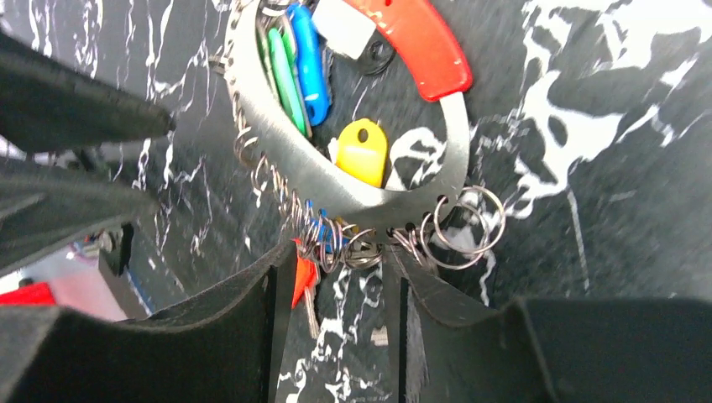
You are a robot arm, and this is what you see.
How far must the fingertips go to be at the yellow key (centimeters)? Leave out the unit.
3.9
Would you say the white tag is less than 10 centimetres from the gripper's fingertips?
yes
